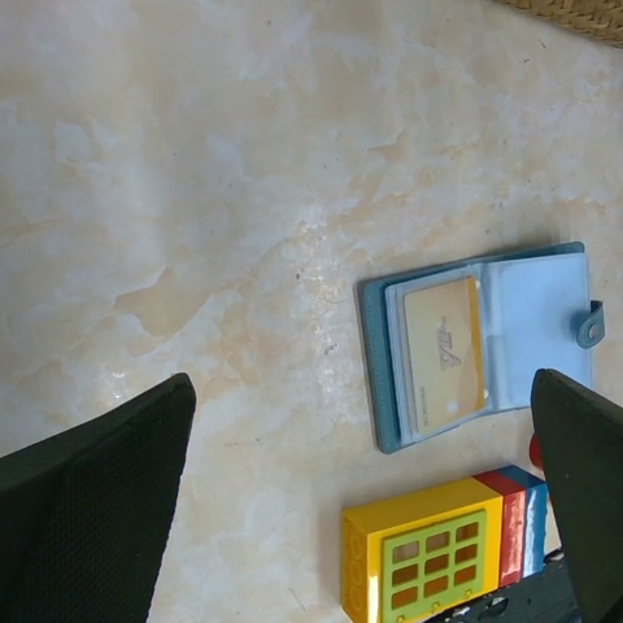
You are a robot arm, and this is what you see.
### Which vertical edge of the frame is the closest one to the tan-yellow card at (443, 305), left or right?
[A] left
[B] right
B

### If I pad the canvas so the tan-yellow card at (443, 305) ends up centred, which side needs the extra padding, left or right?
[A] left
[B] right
B

